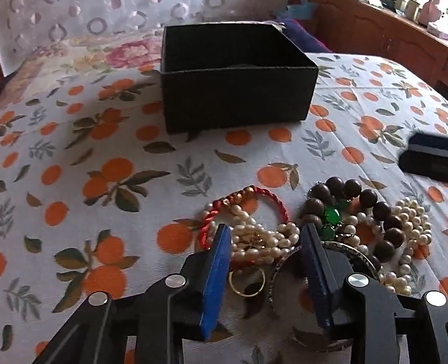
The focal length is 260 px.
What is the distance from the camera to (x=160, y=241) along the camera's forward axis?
154 mm

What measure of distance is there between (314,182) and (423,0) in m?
1.93

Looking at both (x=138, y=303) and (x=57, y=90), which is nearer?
(x=138, y=303)

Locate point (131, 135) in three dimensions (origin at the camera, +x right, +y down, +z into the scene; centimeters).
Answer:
(-8.1, -3.9, 21.7)

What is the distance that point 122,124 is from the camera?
227 millimetres

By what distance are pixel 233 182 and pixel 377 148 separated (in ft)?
0.47

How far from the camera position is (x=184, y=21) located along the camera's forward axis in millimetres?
1796

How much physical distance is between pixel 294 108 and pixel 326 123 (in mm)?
42

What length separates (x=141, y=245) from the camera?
15.2 cm

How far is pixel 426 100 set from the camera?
0.951 ft

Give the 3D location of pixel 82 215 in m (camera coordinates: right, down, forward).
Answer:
(-0.100, 0.025, 0.163)

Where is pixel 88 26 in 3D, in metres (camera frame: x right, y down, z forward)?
(-1.087, -1.132, 1.544)

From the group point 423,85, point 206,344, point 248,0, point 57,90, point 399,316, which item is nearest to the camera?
point 399,316

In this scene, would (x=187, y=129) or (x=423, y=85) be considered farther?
(x=423, y=85)

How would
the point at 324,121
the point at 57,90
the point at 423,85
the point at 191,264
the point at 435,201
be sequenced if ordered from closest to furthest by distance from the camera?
the point at 191,264 → the point at 435,201 → the point at 324,121 → the point at 57,90 → the point at 423,85

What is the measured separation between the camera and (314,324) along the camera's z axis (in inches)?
4.75

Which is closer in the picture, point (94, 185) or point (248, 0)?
point (94, 185)

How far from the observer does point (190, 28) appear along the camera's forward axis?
0.26 meters

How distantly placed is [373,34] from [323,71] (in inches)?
54.53

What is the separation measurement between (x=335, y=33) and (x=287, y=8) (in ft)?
1.28

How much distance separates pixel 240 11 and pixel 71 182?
216.0 cm

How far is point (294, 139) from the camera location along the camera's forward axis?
217 millimetres

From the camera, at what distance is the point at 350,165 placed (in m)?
0.20
